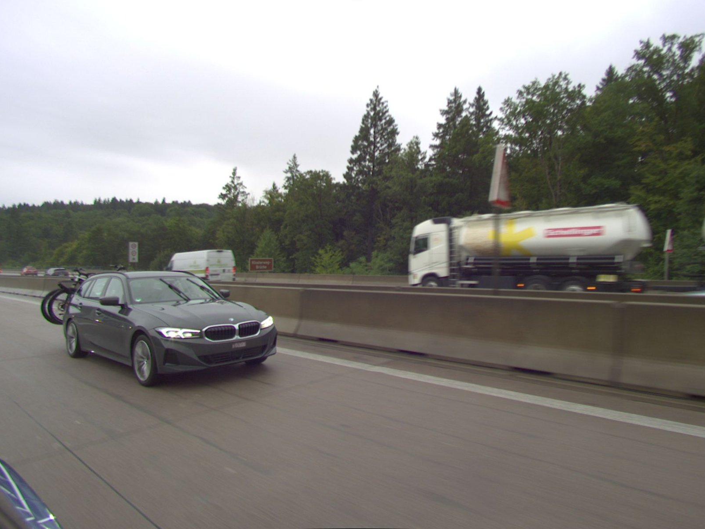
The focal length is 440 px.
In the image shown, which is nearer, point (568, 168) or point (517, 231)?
point (517, 231)

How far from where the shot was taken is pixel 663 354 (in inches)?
199

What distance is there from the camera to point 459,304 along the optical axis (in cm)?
686

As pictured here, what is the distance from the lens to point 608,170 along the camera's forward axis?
5392cm

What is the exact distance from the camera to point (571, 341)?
18.8 ft

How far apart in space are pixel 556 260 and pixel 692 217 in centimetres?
433

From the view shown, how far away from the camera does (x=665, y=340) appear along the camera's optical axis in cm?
507

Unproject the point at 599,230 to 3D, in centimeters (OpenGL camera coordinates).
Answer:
(876, 116, -1546)

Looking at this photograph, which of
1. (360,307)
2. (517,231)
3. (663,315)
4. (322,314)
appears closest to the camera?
(663,315)

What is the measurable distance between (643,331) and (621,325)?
0.24m

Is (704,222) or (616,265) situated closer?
(704,222)

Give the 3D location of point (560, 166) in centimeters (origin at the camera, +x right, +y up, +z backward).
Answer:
(2338, 1072, -4903)

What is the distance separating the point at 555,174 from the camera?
5166cm

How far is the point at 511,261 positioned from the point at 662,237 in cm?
508

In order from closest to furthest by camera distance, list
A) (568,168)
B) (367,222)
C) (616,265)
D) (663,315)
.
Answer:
(663,315) → (616,265) → (568,168) → (367,222)

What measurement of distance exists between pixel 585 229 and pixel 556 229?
1015 millimetres

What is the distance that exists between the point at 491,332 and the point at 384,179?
64.0 m

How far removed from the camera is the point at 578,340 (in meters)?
5.68

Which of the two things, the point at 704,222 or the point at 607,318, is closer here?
the point at 607,318

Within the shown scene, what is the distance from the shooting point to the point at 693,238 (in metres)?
13.8

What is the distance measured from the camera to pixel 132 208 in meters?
65.1

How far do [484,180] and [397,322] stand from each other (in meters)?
63.6

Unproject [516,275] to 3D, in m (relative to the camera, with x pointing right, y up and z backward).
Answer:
(7.08, -0.47, -18.84)
